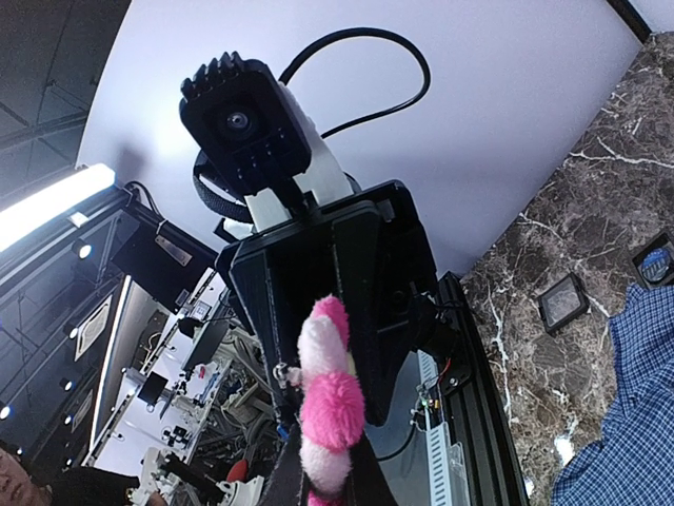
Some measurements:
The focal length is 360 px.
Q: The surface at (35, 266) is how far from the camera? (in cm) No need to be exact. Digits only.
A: 49
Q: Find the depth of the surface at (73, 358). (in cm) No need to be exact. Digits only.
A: 403
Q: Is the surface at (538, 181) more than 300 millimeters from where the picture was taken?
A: yes
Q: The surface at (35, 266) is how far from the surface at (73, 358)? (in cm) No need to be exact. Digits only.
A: 490
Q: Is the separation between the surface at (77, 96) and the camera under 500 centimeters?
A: yes
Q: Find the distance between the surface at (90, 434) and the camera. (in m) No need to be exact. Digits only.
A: 4.11
